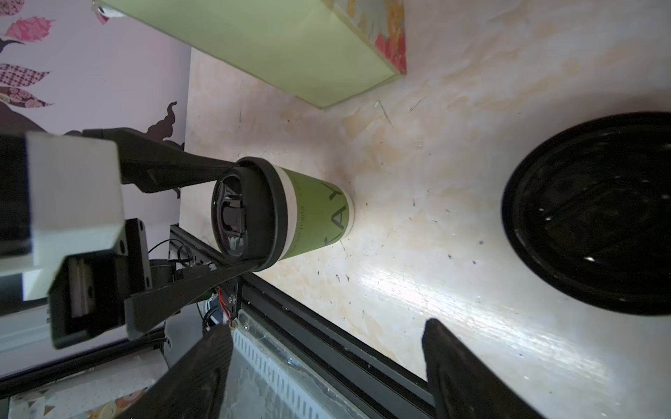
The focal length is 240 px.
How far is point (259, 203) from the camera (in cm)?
16.7
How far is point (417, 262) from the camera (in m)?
0.214
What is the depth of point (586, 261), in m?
0.132
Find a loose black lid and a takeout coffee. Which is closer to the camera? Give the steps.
Loose black lid: at (595, 217), depth ≈ 13.0 cm
Takeout coffee: at (312, 217), depth ≈ 19.6 cm
Depths: 13.0 < 19.6
Answer: loose black lid
